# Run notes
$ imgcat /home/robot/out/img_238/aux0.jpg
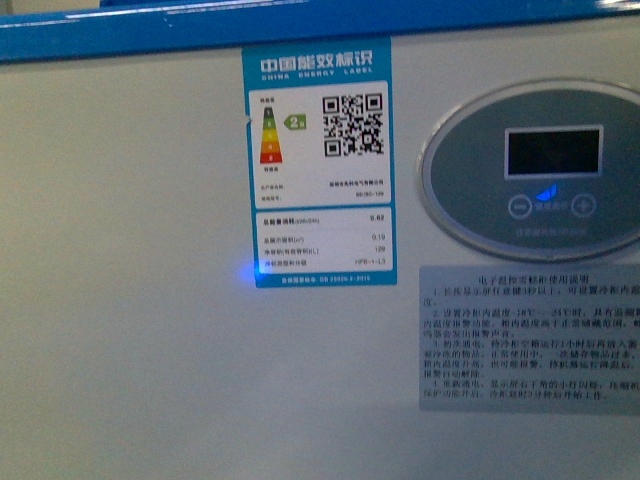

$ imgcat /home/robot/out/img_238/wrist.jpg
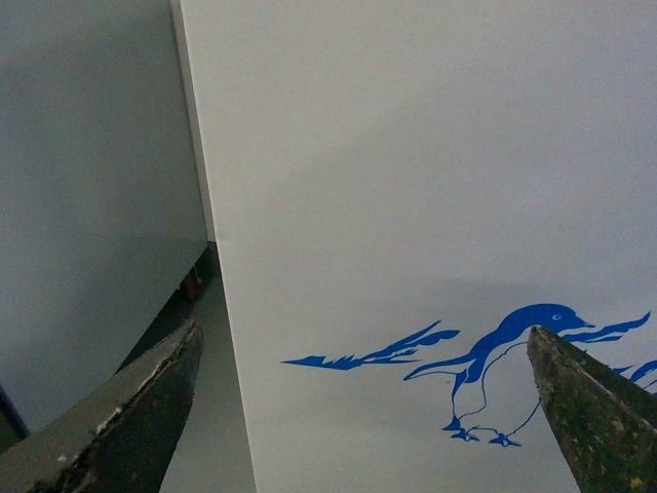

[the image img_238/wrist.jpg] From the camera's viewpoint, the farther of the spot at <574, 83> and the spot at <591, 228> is the spot at <591, 228>.
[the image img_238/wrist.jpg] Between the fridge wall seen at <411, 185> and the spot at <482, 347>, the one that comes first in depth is the fridge wall seen at <411, 185>.
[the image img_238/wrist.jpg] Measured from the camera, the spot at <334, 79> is 18.2 cm away.
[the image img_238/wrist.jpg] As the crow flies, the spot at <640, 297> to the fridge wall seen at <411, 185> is 14.1 cm.
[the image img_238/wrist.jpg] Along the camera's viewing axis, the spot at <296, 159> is 20.5 cm out.
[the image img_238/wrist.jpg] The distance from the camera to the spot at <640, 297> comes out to 22.0 cm.
